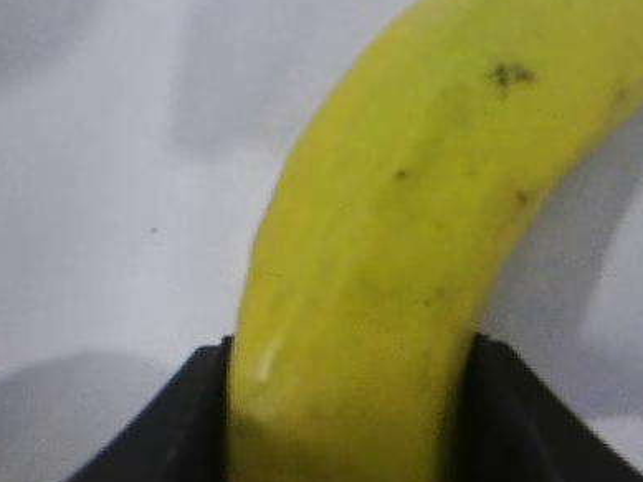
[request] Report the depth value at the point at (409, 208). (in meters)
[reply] Roughly 0.095 m from the viewpoint.
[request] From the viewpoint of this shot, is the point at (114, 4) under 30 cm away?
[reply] Yes.
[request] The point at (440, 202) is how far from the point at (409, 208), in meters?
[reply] About 0.004 m apart.
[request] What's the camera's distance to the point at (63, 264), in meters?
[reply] Close to 0.151 m.
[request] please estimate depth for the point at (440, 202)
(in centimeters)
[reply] 9.5 cm or so.
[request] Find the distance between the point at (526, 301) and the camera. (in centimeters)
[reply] Somewhere near 12.9 cm.
